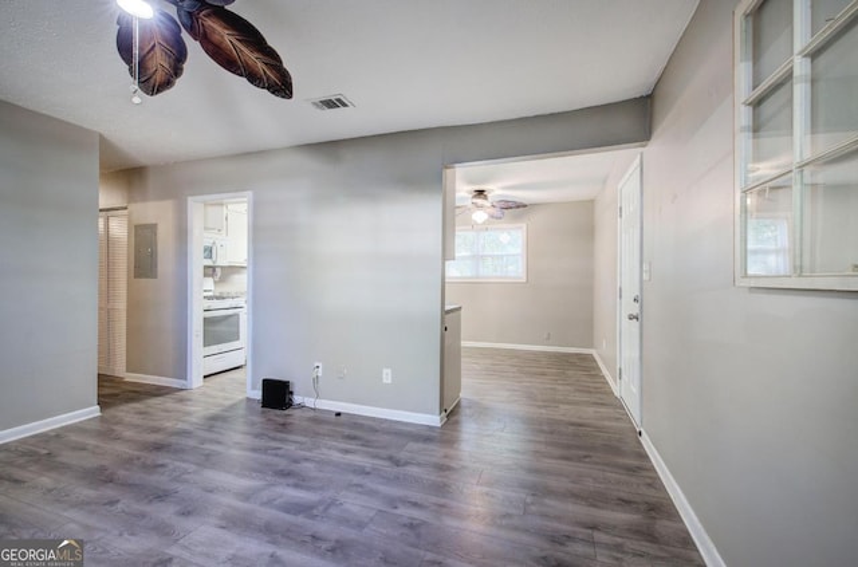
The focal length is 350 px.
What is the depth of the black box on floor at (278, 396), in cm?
343.6
